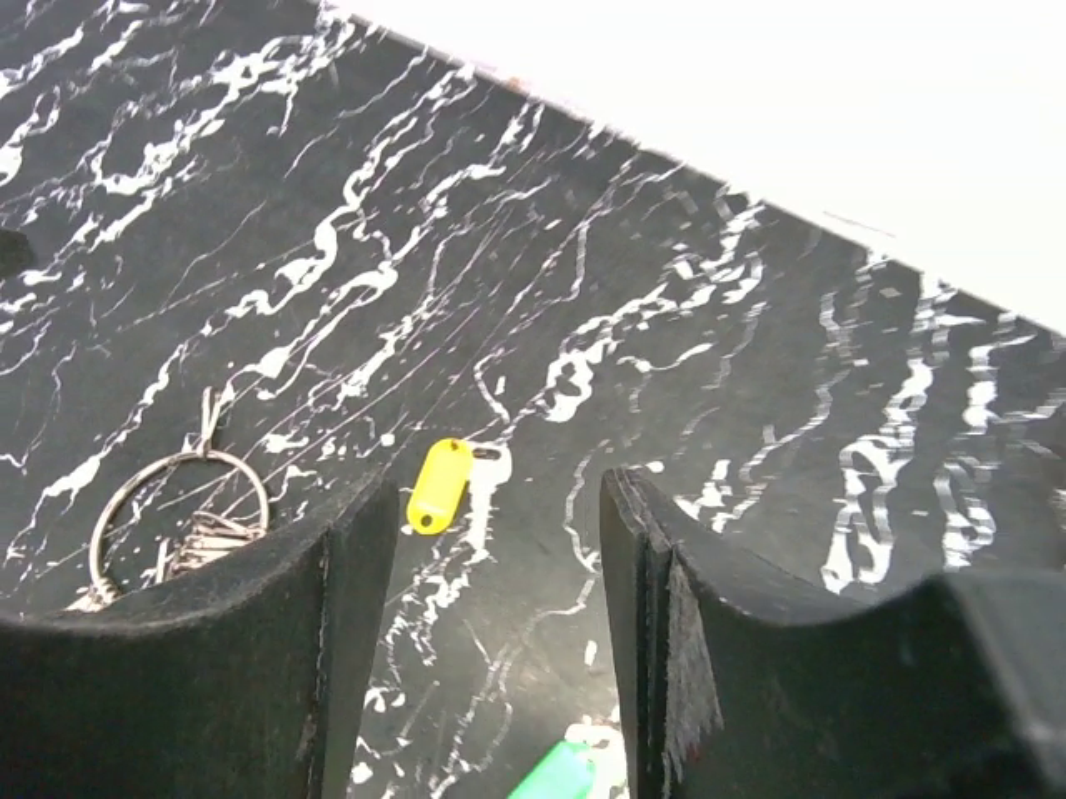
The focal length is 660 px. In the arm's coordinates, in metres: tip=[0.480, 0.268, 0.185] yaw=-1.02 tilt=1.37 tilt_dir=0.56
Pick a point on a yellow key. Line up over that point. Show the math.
Yellow key: at (450, 458)
Spot straight below the gripper: (516, 614)
Offset right in the picture ~ -0.033 m
Offset up in the picture ~ 0.073 m
Picture right, in the arm's axes = (cos(yaw), sin(yaw)) = (cos(-1.02), sin(-1.02)) = (0.523, -0.852)
Picture up, in the arm's axes = (-sin(yaw), cos(yaw)) = (0.852, 0.523)
Move = offset right * picture right + offset up * picture up = -0.033 * (0.523, -0.852) + 0.073 * (0.852, 0.523) = (0.045, 0.066) m
Target = tip + move = (0.480, 0.268) + (0.045, 0.066) = (0.525, 0.334) m
Length of the move = sqrt(0.045**2 + 0.066**2) = 0.080 m
Lined up before the move (within 0.02 m)? 0.080 >= 0.02, so no
